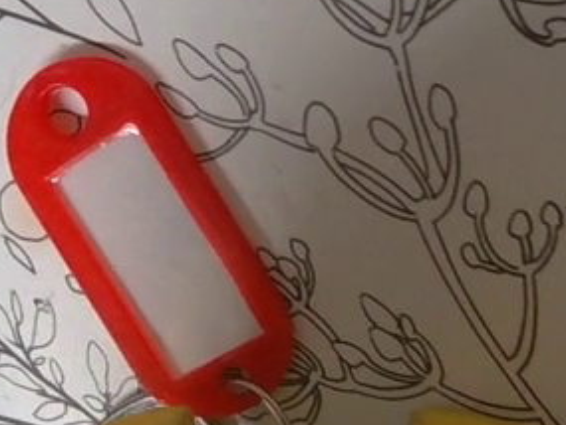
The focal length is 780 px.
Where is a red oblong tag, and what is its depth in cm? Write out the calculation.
Location: (169, 312)
Endpoints: (44, 68), (252, 404)
Span in pixels = sqrt((252 - 44)^2 + (404 - 68)^2) = 395 px
True span: about 4.9 cm
Depth = focal length * true span / span in pixels = 780 * 4.9 / 395 = 9.7 cm
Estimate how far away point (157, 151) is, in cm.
9.3
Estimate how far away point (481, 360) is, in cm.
8.7
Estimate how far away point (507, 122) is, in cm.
8.1
